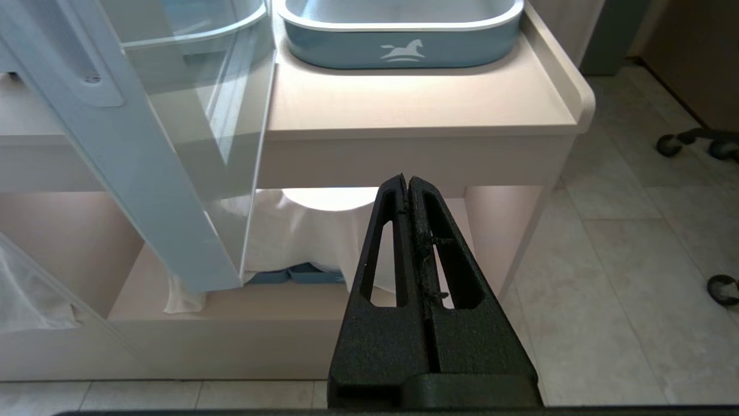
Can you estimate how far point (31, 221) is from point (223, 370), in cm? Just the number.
59.0
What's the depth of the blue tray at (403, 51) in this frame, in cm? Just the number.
51.3
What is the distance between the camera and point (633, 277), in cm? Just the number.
132.9
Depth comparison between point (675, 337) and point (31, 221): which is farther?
point (675, 337)
